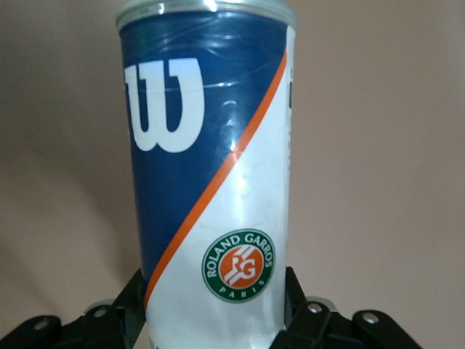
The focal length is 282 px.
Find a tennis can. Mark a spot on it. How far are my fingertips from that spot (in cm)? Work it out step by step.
Where the fingertips would meet: at (215, 278), depth ≈ 16.4 cm
Tennis can: at (211, 145), depth ≈ 9.7 cm
Forward = object depth − fingertip depth = 9.7 − 16.4 = -6.7 cm
Right of the fingertips ≈ 0.3 cm
Down from the fingertips ≈ -7.0 cm
Straight-line distance = √(forward² + right² + down²) = √((-6.7)² + 0.3² + (-7.0)²) = 9.7 cm
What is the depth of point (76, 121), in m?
0.208
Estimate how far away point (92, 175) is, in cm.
21.6
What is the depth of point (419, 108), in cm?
29.0
